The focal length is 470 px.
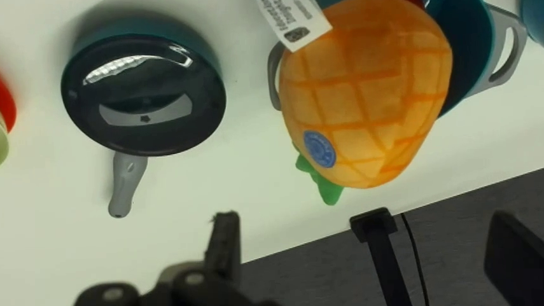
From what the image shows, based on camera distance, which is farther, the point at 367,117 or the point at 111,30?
the point at 111,30

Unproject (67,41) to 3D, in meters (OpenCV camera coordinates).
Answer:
(-0.142, -0.077, 0.328)

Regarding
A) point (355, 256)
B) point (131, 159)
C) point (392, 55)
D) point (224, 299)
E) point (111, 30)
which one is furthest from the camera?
point (355, 256)

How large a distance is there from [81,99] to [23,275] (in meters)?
0.318

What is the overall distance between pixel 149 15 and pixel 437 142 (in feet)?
0.940

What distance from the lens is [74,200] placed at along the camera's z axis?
1.474 ft

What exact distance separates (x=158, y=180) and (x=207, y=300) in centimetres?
34.9

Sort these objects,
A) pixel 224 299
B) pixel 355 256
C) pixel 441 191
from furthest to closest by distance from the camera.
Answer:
pixel 355 256
pixel 441 191
pixel 224 299

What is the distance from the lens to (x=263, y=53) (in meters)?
0.354

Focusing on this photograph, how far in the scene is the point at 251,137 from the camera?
1.363 ft

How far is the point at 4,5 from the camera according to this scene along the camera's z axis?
304 mm

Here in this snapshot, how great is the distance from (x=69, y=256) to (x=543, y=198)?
0.867 meters

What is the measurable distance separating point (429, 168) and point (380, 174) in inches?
11.27

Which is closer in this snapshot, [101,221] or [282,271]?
[101,221]

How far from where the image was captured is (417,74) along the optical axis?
19.2 cm

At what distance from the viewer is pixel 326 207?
0.511m

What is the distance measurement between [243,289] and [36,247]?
0.691m

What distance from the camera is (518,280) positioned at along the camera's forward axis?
0.453 feet

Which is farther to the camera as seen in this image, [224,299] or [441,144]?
[441,144]

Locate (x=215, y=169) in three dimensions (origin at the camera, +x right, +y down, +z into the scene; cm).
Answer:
(-5.4, 1.6, 44.1)

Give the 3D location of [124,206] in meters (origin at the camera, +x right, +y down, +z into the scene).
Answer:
(-0.137, 0.050, 0.430)

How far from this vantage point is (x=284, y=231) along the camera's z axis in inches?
21.04

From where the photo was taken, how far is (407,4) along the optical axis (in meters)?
0.211
